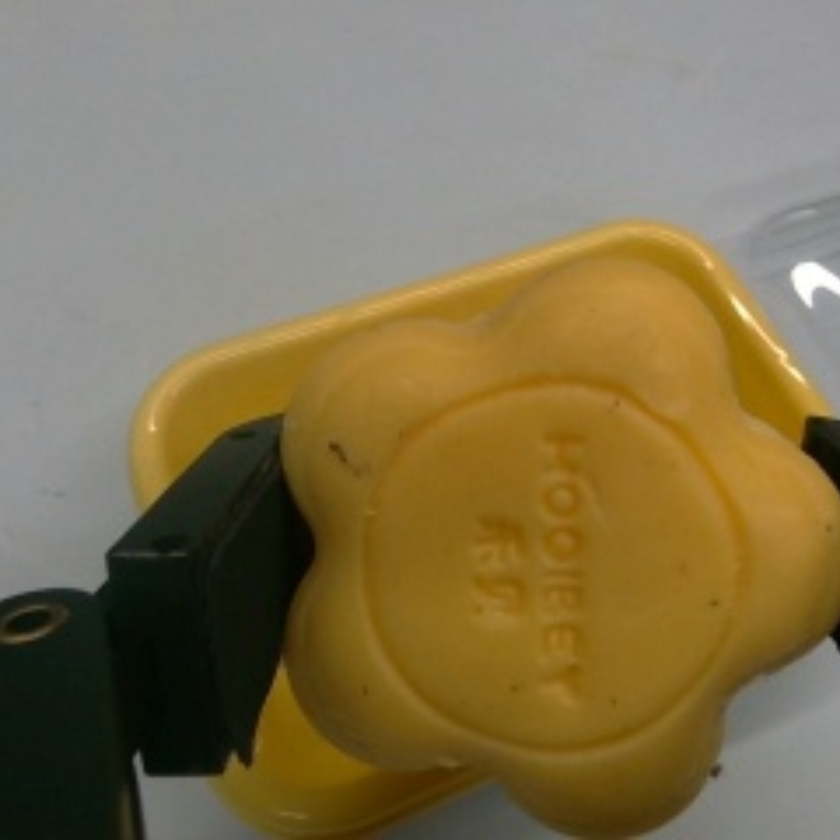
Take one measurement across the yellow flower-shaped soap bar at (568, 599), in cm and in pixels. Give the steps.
Actual size ≈ 5.3 cm
Opposite edges: (379, 331), (700, 786)
Size in pixels = √((700 − 379)² + (786 − 331)²) = 557 px
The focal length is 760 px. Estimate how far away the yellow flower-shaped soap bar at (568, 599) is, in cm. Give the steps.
Distance = focal length × actual size / size in pixels = 760 × 5.3 / 557 = 7.2 cm
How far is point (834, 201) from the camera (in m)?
0.23
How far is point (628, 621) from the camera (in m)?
0.07
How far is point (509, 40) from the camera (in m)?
0.25
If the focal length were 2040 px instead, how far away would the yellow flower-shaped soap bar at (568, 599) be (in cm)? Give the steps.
Distance = focal length × actual size / size in pixels = 2040 × 5.3 / 557 = 19.4 cm
